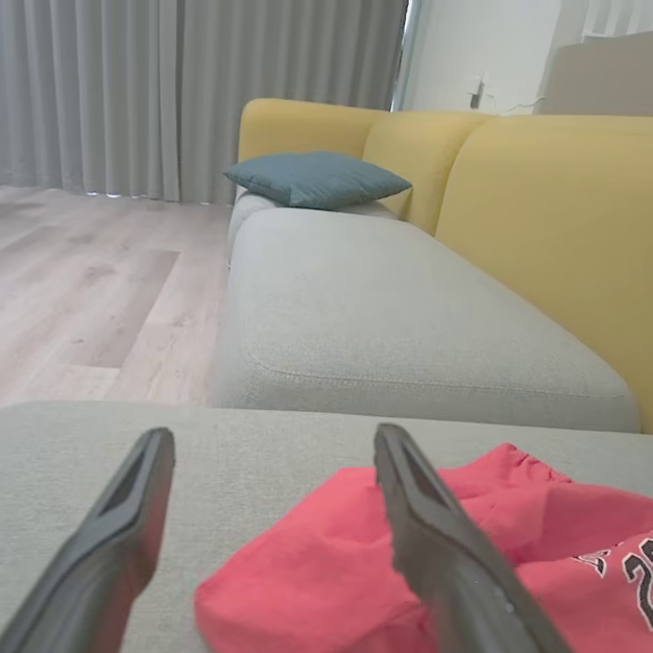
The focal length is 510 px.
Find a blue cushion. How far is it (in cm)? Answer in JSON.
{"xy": [324, 178], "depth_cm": 161.6}
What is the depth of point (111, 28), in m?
3.058
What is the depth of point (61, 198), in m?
3.238
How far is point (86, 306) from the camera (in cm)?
163.7
